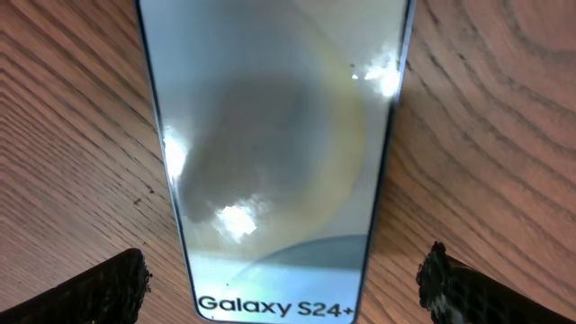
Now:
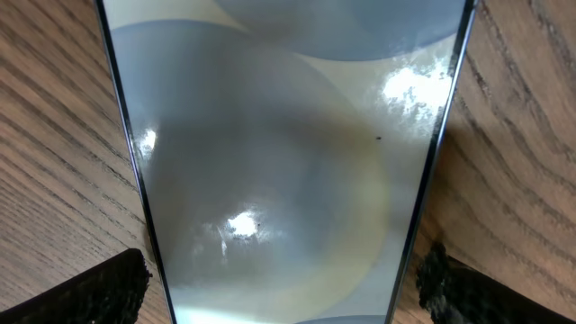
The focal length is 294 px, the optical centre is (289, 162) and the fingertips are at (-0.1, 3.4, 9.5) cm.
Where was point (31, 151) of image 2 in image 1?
[63, 93]
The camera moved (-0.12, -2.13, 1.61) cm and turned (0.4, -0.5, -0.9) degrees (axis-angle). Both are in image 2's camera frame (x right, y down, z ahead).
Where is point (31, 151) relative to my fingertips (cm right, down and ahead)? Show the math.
Same point in image 1: (63, 93)
Lens distortion: small
With the camera's turn undone = (63, 93) rotated by (-0.4, 0.5, 0.9) degrees = (69, 92)
Parallax in y = 92 - 151 = -59 px
Pixels from centre = 92 - 162 = -70 px
Depth = (focal length * move down - pixels from centre * move ahead) / parallax = (294 * (-2.13) - (-70) * 1.61) / (-59) = (-626.22 - (-112.7)) / (-59) = -513.52 / (-59) = 8.7 cm
Right of the camera = (x - centre x) * depth / focal length = (31 - 289) * 8.7 / 294 = -7.6 cm
Down from the camera = (y - centre y) * depth / focal length = (151 - 162) * 8.7 / 294 = -0.3 cm
From the fingertips = (right, down, depth) - fingertips = (-7.6, -0.3, 8.7) - (-0.1, 3.4, 9.5) = (-7.5, -3.7, -0.8) cm
Would the fingertips close on that exact spot? no
